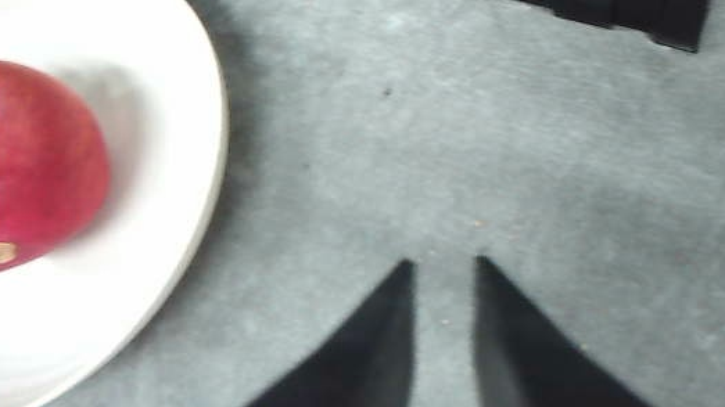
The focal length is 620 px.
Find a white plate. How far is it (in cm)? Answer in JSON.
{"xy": [100, 24], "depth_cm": 30.9}
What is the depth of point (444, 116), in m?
0.248
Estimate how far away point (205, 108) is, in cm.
25.4
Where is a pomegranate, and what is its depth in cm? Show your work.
Position in the image: (47, 158)
Endpoints: (48, 76), (48, 251)
Size in the image = 251 − 76 = 175 px
Real size ≈ 6.7 cm
Distance = focal length × real size ÷ size in the image = 620 × 6.7 ÷ 175 = 23.7 cm
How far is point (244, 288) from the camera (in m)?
0.242
